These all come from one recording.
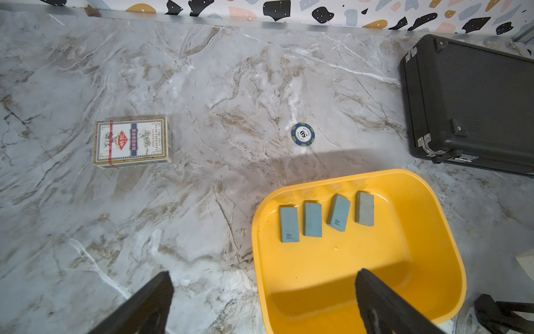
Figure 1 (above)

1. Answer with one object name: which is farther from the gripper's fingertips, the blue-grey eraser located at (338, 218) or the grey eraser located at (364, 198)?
the grey eraser
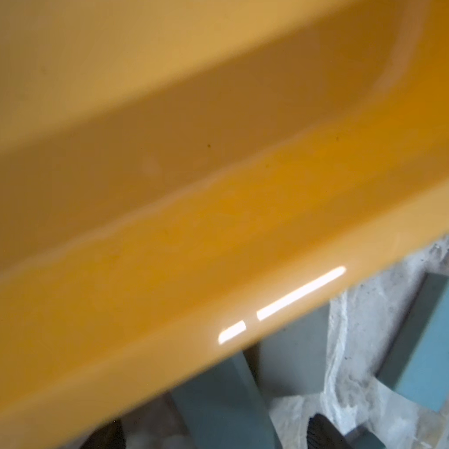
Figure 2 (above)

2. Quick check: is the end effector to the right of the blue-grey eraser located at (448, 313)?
no
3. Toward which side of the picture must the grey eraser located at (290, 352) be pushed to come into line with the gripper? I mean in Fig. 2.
left
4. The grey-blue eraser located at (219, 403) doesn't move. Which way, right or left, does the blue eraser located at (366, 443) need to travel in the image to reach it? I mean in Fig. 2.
left
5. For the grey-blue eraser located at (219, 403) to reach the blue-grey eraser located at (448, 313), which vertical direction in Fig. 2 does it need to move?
up
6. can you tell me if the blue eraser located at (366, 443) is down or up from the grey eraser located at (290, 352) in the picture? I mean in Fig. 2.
down
